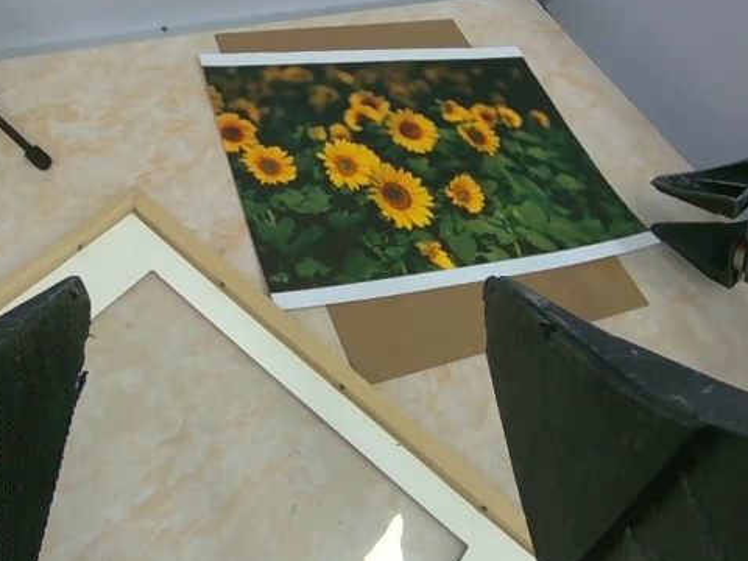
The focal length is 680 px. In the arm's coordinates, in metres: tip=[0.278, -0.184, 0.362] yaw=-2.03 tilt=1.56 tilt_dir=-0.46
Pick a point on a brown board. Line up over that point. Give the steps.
Brown board: at (410, 332)
Going straight down, the gripper lands: below the picture
Gap right in the picture ~ 0.172 m
Gap up in the picture ~ 0.194 m
Picture right, in the arm's axes = (cos(yaw), sin(yaw)) = (cos(-2.03), sin(-2.03)) = (-0.443, -0.896)
Picture up, in the arm's axes = (-sin(yaw), cos(yaw)) = (0.896, -0.443)
Move = gap right * picture right + gap up * picture up = 0.172 * (-0.443, -0.896) + 0.194 * (0.896, -0.443) = (0.098, -0.240) m
Target = tip + move = (0.278, -0.184) + (0.098, -0.240) = (0.376, -0.424) m
Distance to move = sqrt(0.098**2 + (-0.240)**2) = 0.259 m
Lined up to begin with (within 0.02 m)? 0.259 >= 0.02, so no
